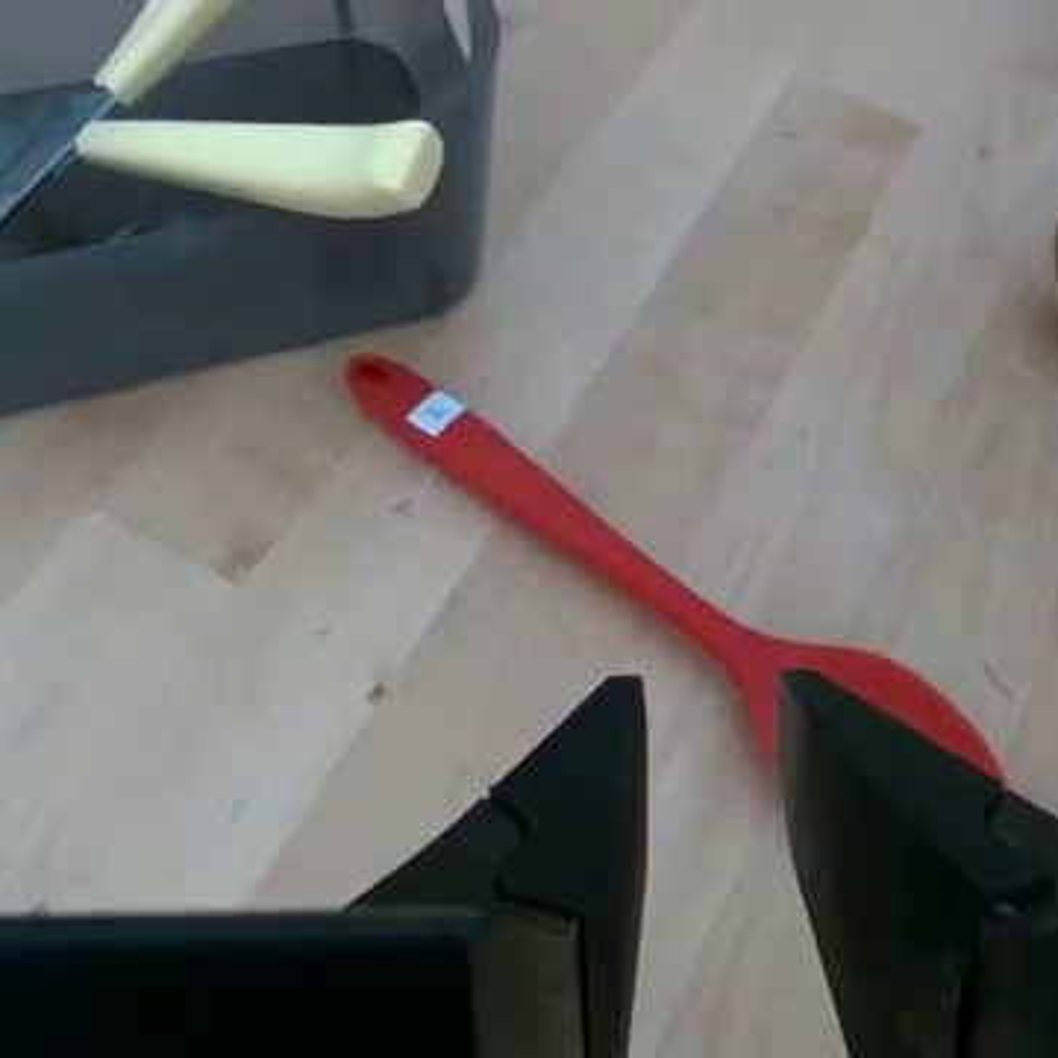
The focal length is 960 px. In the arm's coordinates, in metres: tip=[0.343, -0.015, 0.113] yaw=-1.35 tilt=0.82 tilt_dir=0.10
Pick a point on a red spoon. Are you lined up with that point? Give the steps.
Red spoon: pixel (639, 574)
Going straight down, the gripper lands at: (598, 860)
Offset right in the picture ≈ 0.008 m
Offset up in the picture ≈ 0.066 m
Picture right, in the arm's axes = (cos(yaw), sin(yaw)) = (cos(-1.35), sin(-1.35)) = (0.219, -0.976)
Picture up, in the arm's axes = (-sin(yaw), cos(yaw)) = (0.976, 0.219)
Move = offset right · picture right + offset up · picture up = 0.008 · (0.219, -0.976) + 0.066 · (0.976, 0.219) = (0.066, 0.007) m
Goal = tip + move = (0.343, -0.015) + (0.066, 0.007) = (0.409, -0.008) m
Distance to move = √(0.066² + 0.007²) = 0.066 m
Lined up (within 0.02 m)? 0.066 ≥ 0.02, so no
